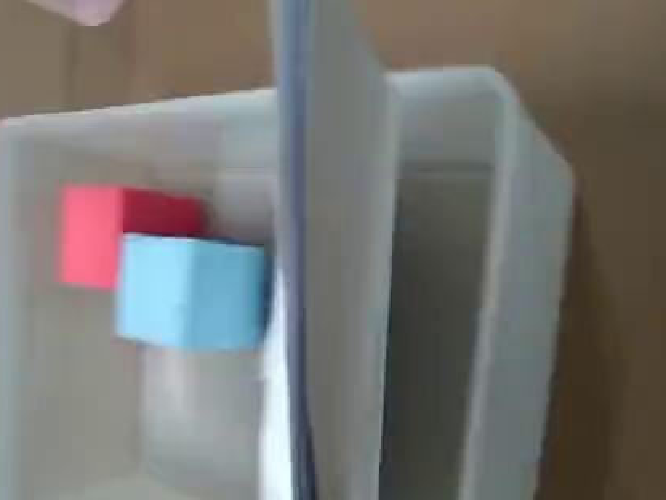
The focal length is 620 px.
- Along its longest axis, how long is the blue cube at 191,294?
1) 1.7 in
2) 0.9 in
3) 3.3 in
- 3)
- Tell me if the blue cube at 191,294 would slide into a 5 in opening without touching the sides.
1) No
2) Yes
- 2)
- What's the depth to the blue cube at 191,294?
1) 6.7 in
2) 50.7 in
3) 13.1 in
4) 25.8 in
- 3)
